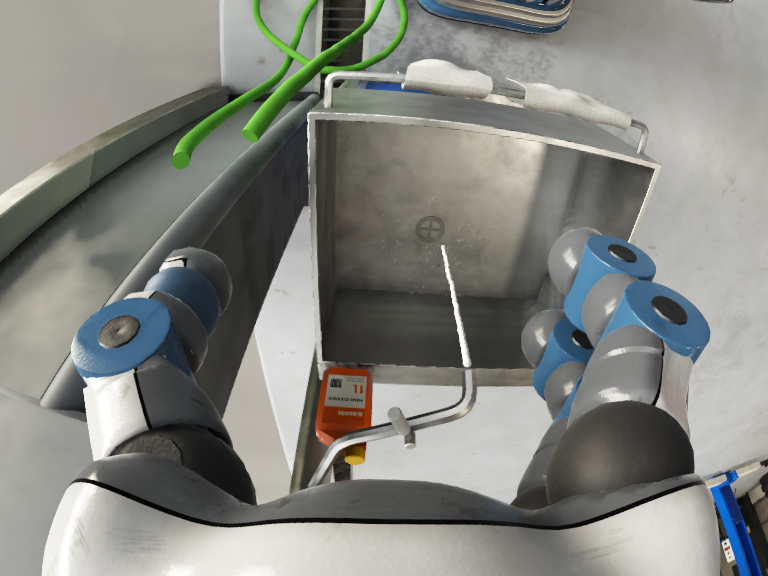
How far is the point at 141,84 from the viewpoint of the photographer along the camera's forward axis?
1.059 meters

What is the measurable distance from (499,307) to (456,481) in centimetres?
246.5

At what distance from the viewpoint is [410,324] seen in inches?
31.90

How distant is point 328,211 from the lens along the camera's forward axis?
2.173ft

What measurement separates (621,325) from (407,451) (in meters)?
2.638

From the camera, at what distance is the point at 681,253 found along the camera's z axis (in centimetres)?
146.4

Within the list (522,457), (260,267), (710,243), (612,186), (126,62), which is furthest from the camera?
(522,457)

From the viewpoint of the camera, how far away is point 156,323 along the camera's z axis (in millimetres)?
75

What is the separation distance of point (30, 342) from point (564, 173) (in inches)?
35.10

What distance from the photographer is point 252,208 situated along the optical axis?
0.713 meters

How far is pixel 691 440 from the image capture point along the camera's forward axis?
8.919 feet

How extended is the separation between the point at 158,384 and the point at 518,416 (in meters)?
2.456

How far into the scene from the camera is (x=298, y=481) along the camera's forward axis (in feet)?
2.246

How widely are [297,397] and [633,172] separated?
198.9cm

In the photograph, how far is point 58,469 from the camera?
117 mm

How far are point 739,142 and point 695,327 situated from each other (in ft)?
6.402

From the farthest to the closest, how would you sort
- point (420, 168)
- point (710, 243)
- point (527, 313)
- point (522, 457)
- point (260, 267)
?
point (522, 457) > point (710, 243) > point (527, 313) > point (260, 267) > point (420, 168)

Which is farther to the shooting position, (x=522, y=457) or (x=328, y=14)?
(x=522, y=457)

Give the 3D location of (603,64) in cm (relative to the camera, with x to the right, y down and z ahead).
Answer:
(75.7, -77.0, 101.3)

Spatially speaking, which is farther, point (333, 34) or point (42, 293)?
point (333, 34)

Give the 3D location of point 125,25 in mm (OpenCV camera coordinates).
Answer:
(-917, -931, 913)

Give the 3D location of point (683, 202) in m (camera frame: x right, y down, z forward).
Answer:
(1.324, -0.378, 1.305)

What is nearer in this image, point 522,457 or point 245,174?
point 245,174
